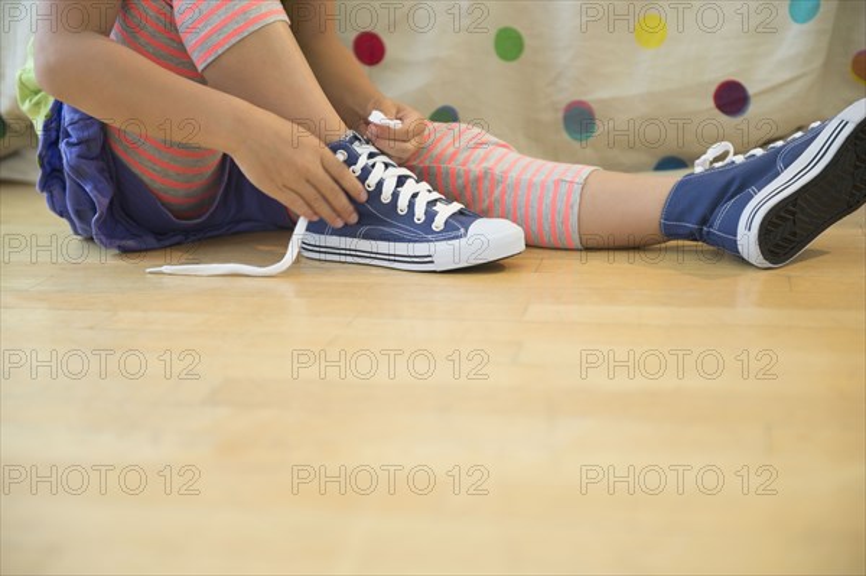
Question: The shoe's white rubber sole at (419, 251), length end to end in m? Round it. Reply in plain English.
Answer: 0.2 meters, roughly.

